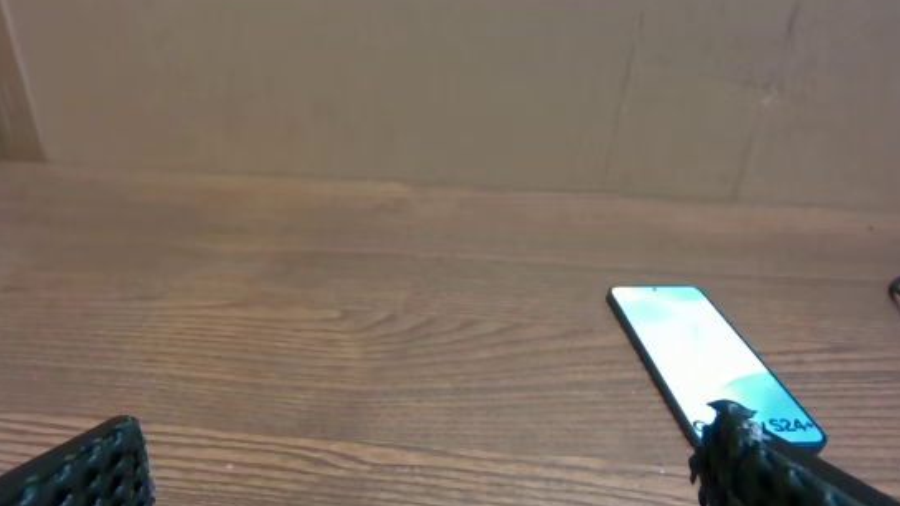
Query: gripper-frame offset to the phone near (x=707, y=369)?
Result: 19.2 centimetres to the right / 14.3 centimetres down / 20.5 centimetres forward
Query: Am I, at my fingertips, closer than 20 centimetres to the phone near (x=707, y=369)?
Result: no
